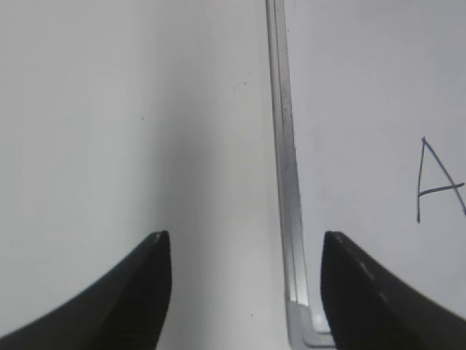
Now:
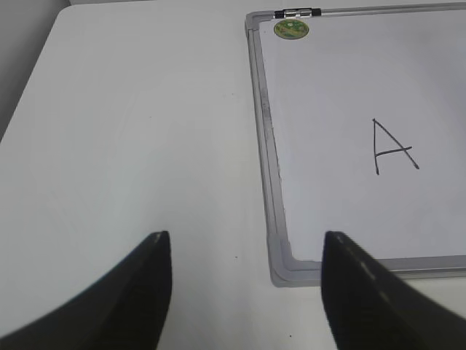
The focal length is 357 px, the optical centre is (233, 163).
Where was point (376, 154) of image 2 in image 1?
[419, 192]
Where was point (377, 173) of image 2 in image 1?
[418, 221]
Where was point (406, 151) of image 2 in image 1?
[457, 189]
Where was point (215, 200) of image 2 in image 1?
[227, 251]
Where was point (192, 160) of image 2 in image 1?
[198, 193]
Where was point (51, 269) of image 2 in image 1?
hidden
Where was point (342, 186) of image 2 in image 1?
[374, 238]
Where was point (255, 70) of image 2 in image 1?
[274, 46]
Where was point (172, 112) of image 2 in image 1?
[169, 116]
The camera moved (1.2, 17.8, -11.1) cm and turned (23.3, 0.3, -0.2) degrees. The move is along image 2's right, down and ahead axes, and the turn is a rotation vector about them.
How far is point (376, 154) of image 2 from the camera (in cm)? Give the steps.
Match in image 1: (419, 192)
Lens distortion: small
With the camera's turn undone = (419, 192) rotated by (-23.3, -0.3, 0.2) degrees = (440, 353)
Parallax in y = 353 - 154 = 199 px
Pixels from centre = 353 - 163 = 190 px
Depth = (focal length * move down - pixels from centre * move ahead) / parallax = (357 * 17.8 - 190 * (-11.1)) / 199 = (6354.6 - (-2109)) / 199 = 8463.6 / 199 = 42.5 cm
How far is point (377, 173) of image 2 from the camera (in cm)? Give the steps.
Match in image 1: (418, 221)
Lens distortion: small
With the camera's turn undone = (418, 221) rotated by (-23.3, -0.3, 0.2) degrees = (446, 391)
Parallax in y = 391 - 173 = 218 px
Pixels from centre = 391 - 163 = 228 px
Depth = (focal length * move down - pixels from centre * move ahead) / parallax = (357 * 17.8 - 228 * (-11.1)) / 218 = (6354.6 - (-2530.8)) / 218 = 8885.4 / 218 = 40.8 cm
